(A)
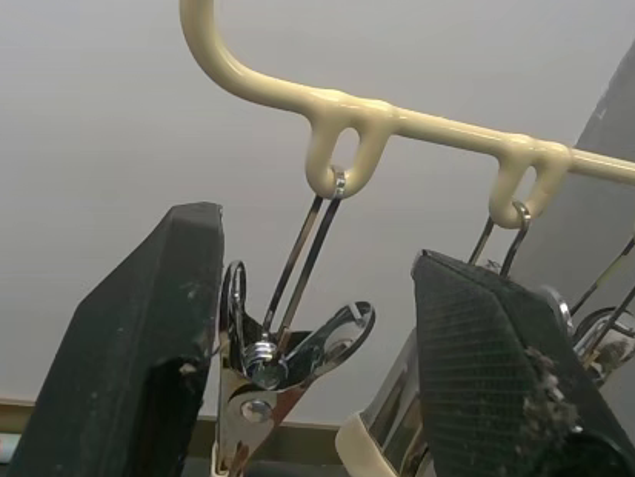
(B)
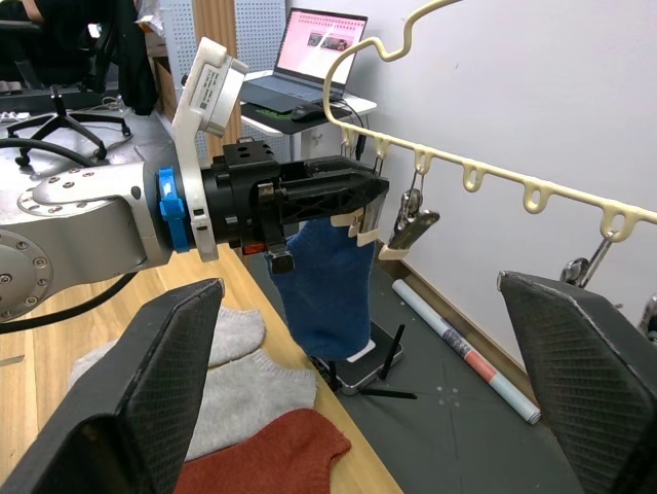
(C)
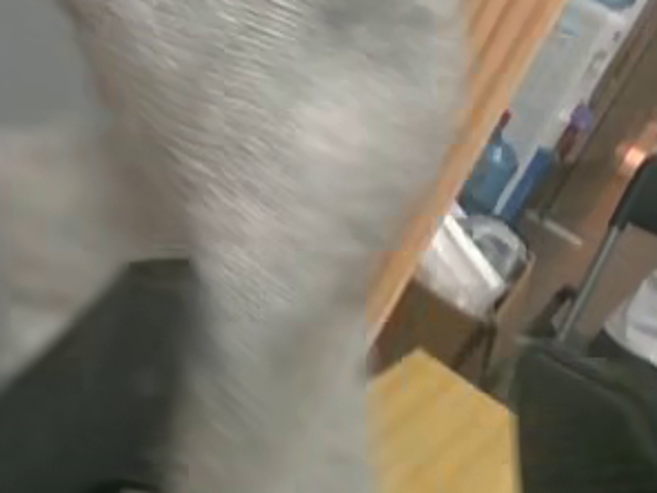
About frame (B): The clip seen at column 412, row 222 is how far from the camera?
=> Around 24.6 cm.
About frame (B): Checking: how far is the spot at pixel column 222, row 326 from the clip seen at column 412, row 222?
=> Estimated: 26.4 cm.
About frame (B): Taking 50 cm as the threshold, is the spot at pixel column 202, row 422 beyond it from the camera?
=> No.
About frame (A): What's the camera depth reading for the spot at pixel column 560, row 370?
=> It's roughly 7.2 cm from the lens.
